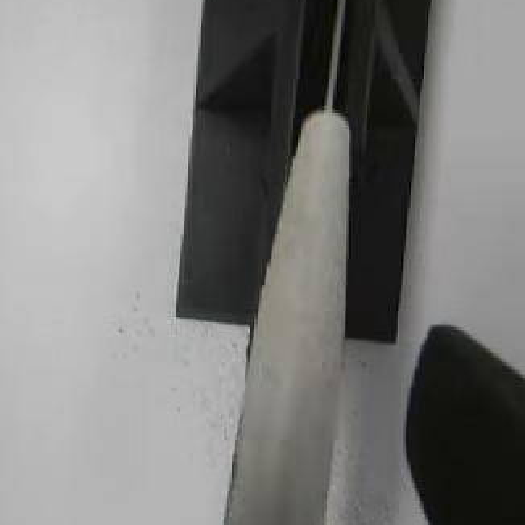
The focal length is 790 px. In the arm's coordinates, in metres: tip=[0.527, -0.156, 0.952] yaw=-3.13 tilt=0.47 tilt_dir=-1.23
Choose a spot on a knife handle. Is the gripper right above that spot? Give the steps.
Knife handle: at (298, 358)
Where the gripper would land: (253, 305)
Gap right in the image ≈ 0.017 m
Gap up in the image ≈ 0.003 m
Image right, in the arm's axes = (cos(yaw), sin(yaw)) = (cos(-3.13), sin(-3.13)) = (-1.000, -0.012)
Image up, in the arm's axes = (-sin(yaw), cos(yaw)) = (0.012, -1.000)
Move = gap right · image right + gap up · image up = 0.017 · (-1.000, -0.012) + 0.003 · (0.012, -1.000) = (-0.017, -0.003) m
New position = tip + move = (0.527, -0.156) + (-0.017, -0.003) = (0.510, -0.159) m
Distance to move = √((-0.017)² + (-0.003)²) = 0.017 m
Lined up (within 0.02 m)? 0.017 < 0.02, so yes
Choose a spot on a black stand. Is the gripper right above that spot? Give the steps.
Black stand: at (242, 115)
Where the gripper would land: (253, 305)
Gap right in the image ≈ -0.003 m
Gap up in the image ≈ 0.069 m
Image right, in the arm's axes = (cos(yaw), sin(yaw)) = (cos(-3.13), sin(-3.13)) = (-1.000, -0.012)
Image up, in the arm's axes = (-sin(yaw), cos(yaw)) = (0.012, -1.000)
Move = gap right · image right + gap up · image up = -0.003 · (-1.000, -0.012) + 0.069 · (0.012, -1.000) = (0.004, -0.069) m
New position = tip + move = (0.527, -0.156) + (0.004, -0.069) = (0.531, -0.225) m
Distance to move = √(0.004² + (-0.069)²) = 0.069 m
Lined up (within 0.02 m)? 0.069 ≥ 0.02, so no
